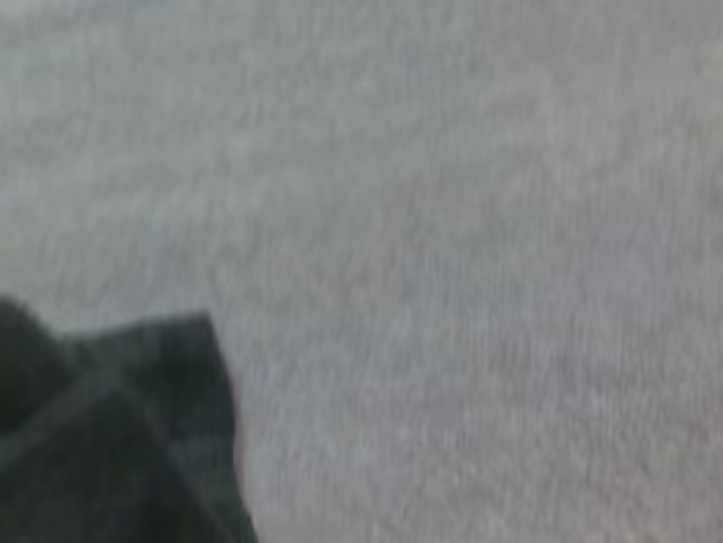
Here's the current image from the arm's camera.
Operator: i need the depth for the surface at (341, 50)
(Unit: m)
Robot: about 0.495 m
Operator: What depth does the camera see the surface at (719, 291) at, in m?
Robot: about 0.439 m
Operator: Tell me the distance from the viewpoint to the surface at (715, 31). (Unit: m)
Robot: about 0.495 m
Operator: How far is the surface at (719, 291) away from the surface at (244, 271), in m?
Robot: about 0.165 m
